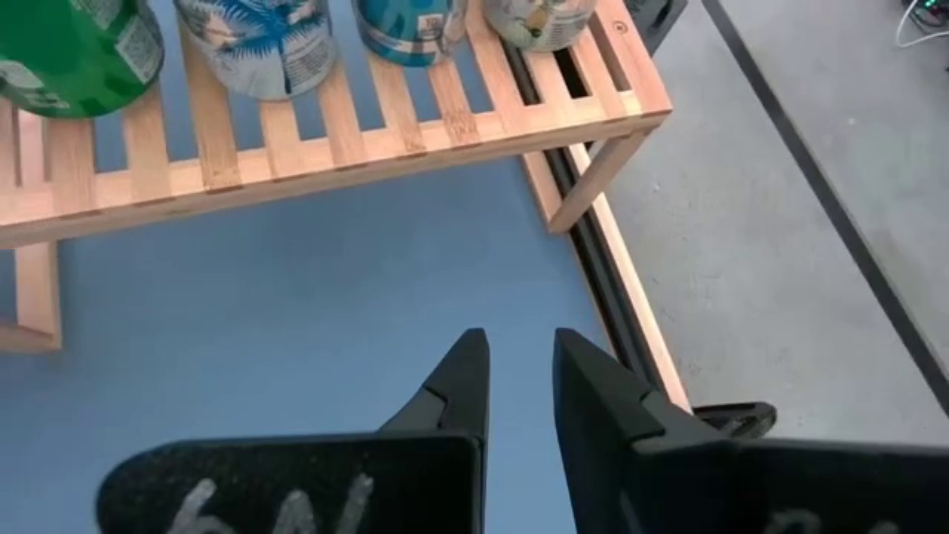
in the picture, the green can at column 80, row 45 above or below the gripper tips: above
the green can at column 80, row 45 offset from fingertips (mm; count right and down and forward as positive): [-151, -71, +86]
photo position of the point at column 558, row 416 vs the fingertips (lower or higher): lower
